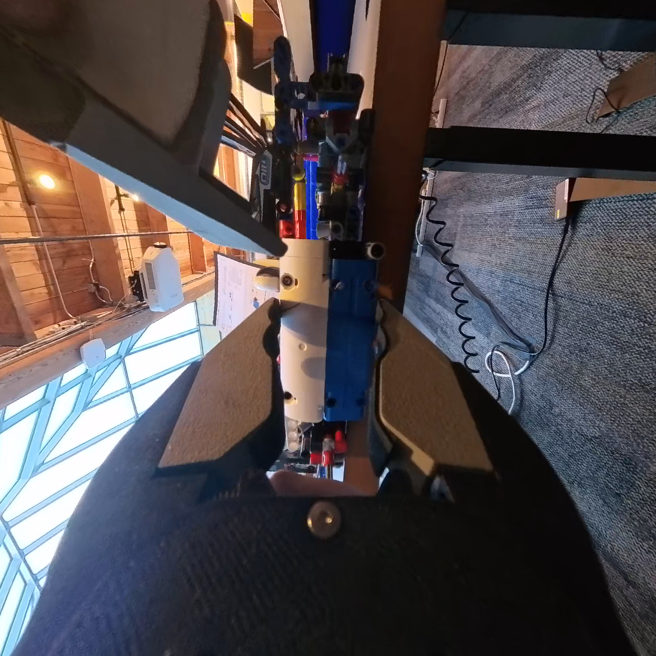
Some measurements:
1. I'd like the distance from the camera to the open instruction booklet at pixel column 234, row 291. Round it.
around 94cm
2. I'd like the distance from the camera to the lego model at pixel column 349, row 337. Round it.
around 14cm
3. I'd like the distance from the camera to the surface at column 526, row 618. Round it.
around 4cm
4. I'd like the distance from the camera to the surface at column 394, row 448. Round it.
around 7cm
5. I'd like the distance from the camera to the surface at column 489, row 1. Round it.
around 38cm
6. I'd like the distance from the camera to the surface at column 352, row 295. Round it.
around 13cm
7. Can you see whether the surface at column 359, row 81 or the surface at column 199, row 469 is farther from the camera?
the surface at column 359, row 81
